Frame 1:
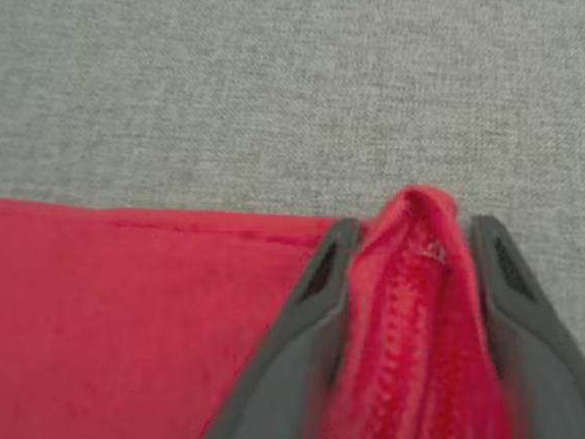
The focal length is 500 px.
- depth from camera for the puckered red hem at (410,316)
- roughly 9.7 cm
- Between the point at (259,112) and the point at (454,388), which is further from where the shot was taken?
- the point at (259,112)
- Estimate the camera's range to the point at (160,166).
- roughly 11.7 cm
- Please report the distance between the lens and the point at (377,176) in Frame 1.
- roughly 10.8 cm
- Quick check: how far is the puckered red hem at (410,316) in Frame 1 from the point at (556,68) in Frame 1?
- roughly 6.9 cm
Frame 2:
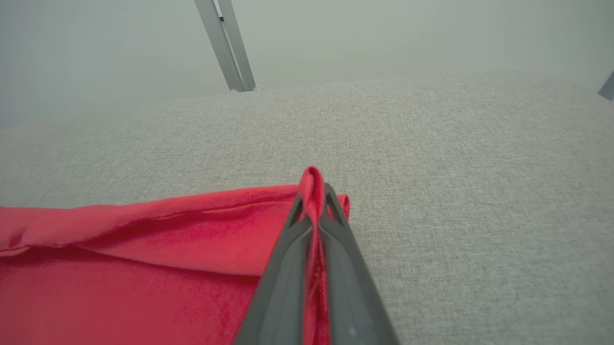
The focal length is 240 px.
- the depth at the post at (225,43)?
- roughly 57.4 cm
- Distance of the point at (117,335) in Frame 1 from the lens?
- roughly 10.9 cm
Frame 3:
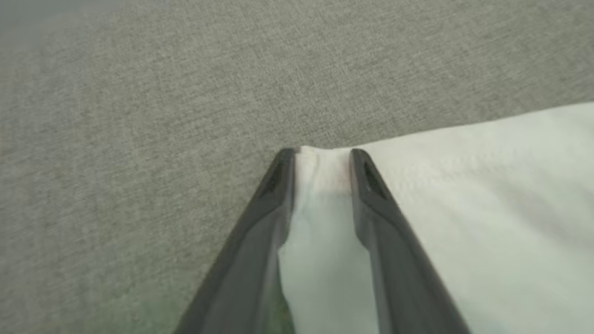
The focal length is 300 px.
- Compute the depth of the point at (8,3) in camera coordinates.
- roughly 35.5 cm
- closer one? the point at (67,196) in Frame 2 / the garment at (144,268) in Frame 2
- the garment at (144,268) in Frame 2
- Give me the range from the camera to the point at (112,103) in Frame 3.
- roughly 11.2 cm
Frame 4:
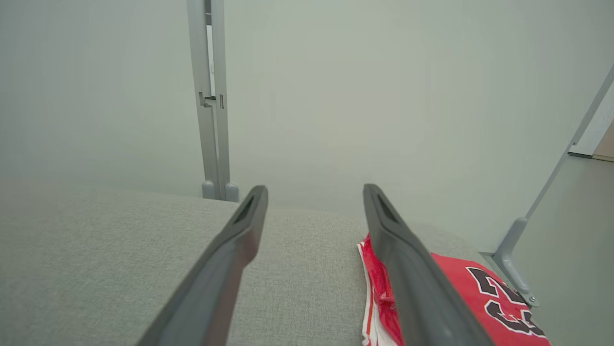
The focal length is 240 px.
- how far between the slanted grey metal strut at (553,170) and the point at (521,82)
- roughly 30.7 cm
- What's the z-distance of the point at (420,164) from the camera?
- roughly 69.5 cm
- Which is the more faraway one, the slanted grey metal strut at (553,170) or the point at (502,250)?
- the point at (502,250)
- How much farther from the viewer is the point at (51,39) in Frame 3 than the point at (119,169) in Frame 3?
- roughly 3.0 cm
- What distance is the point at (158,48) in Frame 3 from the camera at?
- roughly 12.1 cm
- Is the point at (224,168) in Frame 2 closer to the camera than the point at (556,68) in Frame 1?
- no
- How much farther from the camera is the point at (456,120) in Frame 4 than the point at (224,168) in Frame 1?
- 52.0 cm
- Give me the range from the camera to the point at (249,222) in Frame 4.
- roughly 8.4 cm
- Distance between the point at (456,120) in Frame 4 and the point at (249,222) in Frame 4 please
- roughly 71.0 cm
